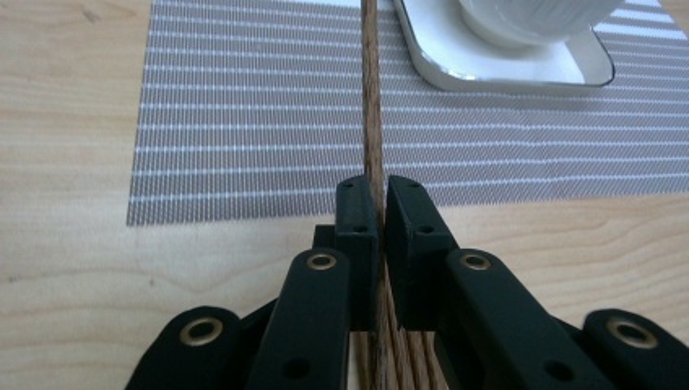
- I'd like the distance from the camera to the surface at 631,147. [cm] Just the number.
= 23.8
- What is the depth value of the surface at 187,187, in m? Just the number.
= 0.158
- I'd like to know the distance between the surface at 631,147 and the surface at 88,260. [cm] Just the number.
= 31.8
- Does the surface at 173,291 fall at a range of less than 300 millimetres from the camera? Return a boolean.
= true
